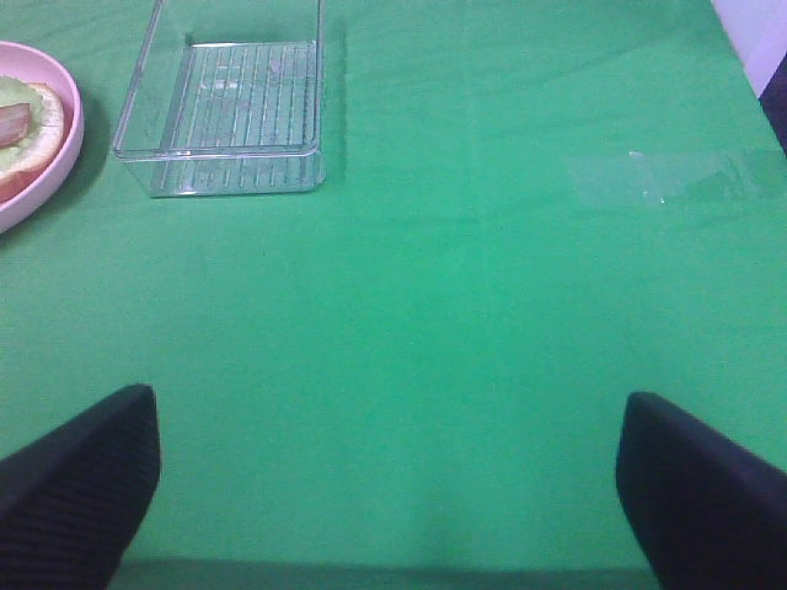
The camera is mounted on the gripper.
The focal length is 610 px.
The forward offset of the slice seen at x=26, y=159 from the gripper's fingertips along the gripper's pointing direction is 32.7 centimetres.
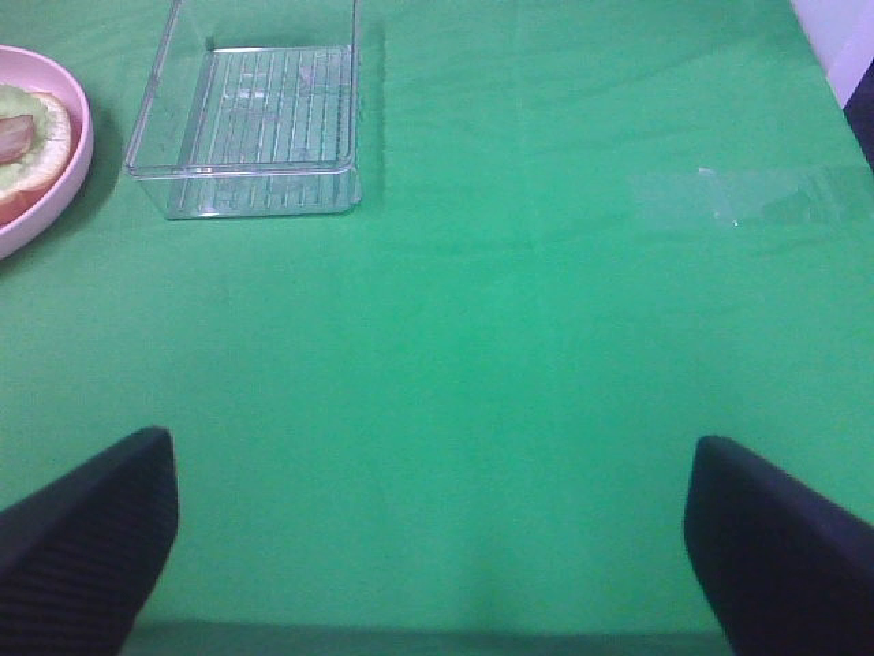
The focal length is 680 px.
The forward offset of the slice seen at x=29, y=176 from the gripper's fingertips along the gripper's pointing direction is 32.7 centimetres.
